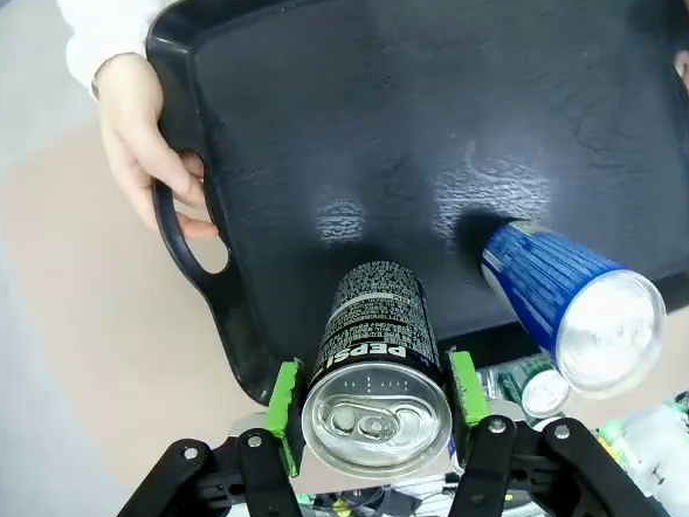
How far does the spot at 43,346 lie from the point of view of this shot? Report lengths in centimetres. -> Roughly 54.8 centimetres from the viewpoint.
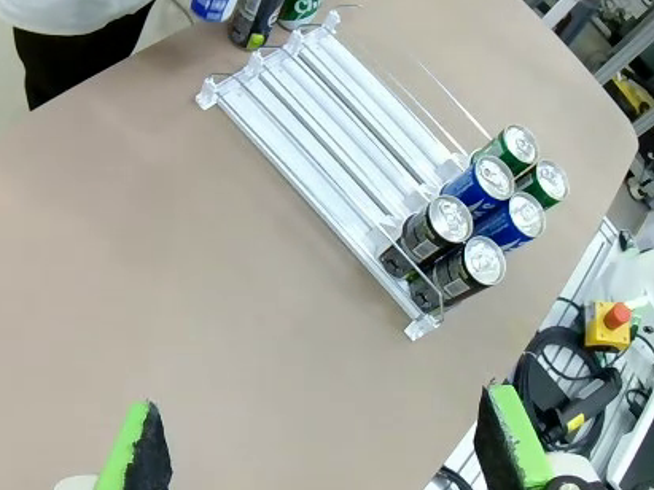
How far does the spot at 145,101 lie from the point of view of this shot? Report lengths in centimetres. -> Roughly 62.6 centimetres from the viewpoint.
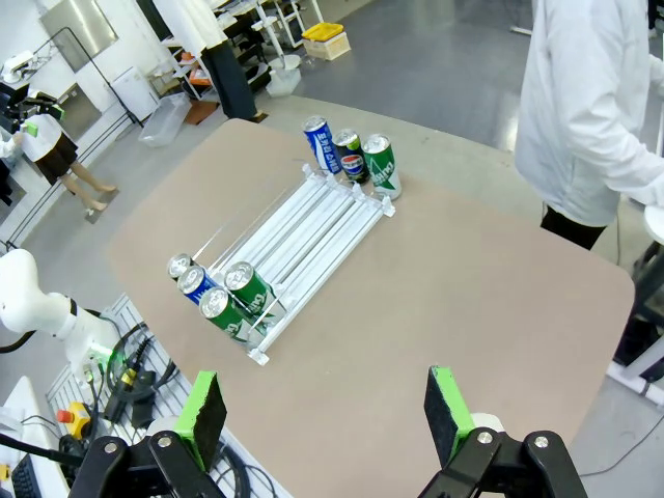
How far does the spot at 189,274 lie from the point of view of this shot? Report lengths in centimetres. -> Roughly 58.5 centimetres from the viewpoint.
